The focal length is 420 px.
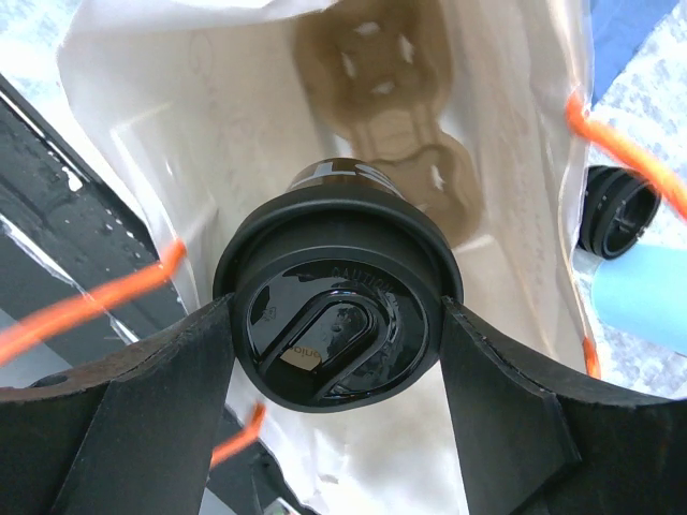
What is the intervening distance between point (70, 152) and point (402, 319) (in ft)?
1.095

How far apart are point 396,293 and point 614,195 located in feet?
1.144

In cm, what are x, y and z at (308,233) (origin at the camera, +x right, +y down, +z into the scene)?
(-1.3, -0.7, 12.8)

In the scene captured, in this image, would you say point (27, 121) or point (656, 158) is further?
point (656, 158)

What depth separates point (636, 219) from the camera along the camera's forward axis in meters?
0.429

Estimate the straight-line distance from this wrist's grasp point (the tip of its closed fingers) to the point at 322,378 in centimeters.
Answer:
2.7

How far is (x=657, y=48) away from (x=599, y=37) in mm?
80

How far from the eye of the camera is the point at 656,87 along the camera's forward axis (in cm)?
46.1

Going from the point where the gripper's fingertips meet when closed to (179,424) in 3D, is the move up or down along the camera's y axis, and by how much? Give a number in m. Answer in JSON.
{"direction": "down", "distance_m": 0.022}

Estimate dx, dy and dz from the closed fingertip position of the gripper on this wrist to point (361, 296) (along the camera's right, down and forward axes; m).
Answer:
(0.008, -0.005, -0.015)

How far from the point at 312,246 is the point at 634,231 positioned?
43.4 centimetres

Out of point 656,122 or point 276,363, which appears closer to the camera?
point 276,363

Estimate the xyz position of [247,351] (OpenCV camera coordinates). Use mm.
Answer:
(-35, 32, 141)

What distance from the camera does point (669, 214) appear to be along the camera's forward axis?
49.5 centimetres

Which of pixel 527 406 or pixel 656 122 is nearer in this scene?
pixel 527 406

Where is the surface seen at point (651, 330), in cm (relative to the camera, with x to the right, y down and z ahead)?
(30.8, 7.8, 42.9)

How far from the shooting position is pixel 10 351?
0.349m

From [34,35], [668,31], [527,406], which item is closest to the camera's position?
[527,406]

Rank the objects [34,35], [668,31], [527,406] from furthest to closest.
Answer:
[668,31], [34,35], [527,406]

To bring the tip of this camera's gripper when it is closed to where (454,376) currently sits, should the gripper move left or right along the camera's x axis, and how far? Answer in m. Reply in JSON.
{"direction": "right", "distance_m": 0.036}

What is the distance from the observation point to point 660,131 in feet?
1.550

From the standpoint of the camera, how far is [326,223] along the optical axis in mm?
129

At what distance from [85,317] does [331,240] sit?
326 millimetres

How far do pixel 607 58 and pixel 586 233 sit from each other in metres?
0.189

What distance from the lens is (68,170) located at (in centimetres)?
34.0

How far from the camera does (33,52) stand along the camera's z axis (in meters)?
0.322

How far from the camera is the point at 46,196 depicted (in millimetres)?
338
